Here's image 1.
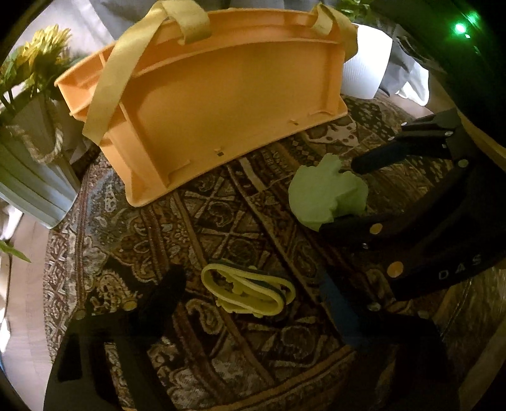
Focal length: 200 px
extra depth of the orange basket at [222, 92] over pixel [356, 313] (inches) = 3
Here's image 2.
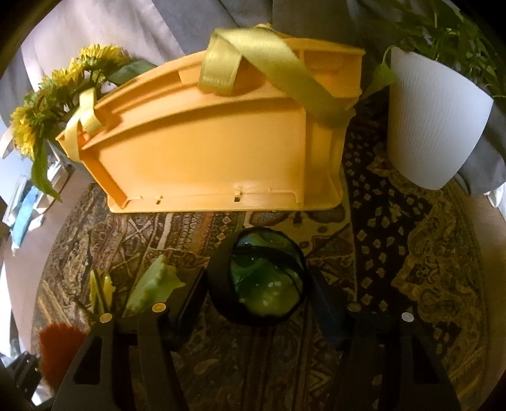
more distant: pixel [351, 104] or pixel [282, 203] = pixel [282, 203]
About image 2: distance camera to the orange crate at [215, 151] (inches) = 6
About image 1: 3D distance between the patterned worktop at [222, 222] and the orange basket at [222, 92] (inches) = 4
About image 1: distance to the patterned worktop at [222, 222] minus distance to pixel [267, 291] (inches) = 2
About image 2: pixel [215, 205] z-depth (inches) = 7
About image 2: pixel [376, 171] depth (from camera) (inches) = 8
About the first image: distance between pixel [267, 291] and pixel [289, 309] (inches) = 1
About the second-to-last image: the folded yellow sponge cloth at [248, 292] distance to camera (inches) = 4
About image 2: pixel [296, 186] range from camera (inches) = 7
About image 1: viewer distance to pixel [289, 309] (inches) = 4
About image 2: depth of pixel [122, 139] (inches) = 5
